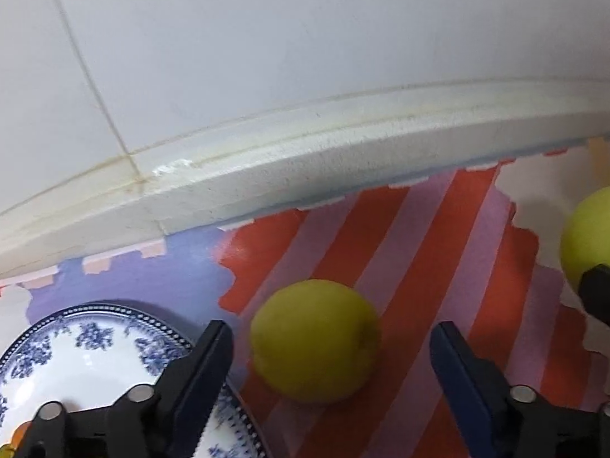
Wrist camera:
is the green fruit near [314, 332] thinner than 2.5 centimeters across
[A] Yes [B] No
[B] No

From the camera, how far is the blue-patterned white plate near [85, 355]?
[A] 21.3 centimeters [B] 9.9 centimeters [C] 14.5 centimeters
[C] 14.5 centimeters

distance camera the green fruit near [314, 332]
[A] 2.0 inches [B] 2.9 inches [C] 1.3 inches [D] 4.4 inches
[D] 4.4 inches

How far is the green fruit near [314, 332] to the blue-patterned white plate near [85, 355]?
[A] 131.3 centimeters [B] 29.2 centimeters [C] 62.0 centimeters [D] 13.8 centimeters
[D] 13.8 centimeters

